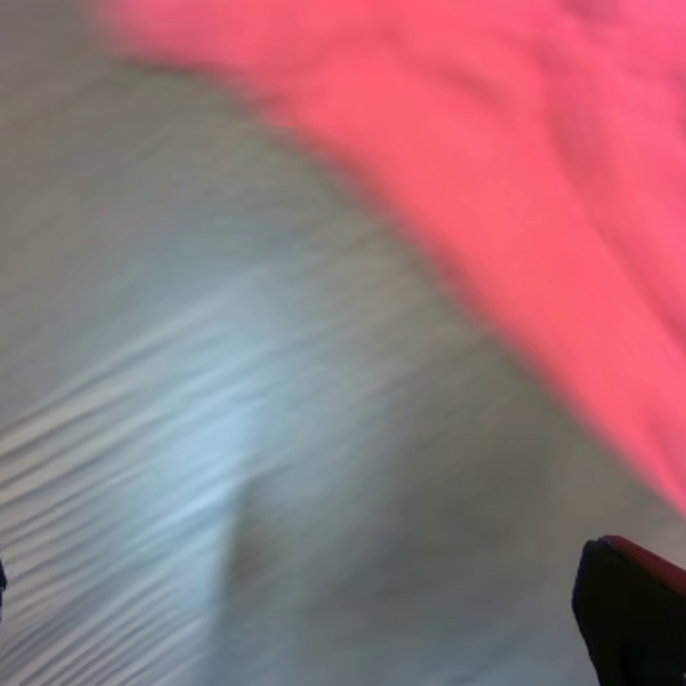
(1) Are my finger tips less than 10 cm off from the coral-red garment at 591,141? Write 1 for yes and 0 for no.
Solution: 0
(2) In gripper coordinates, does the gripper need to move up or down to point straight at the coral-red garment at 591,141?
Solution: up
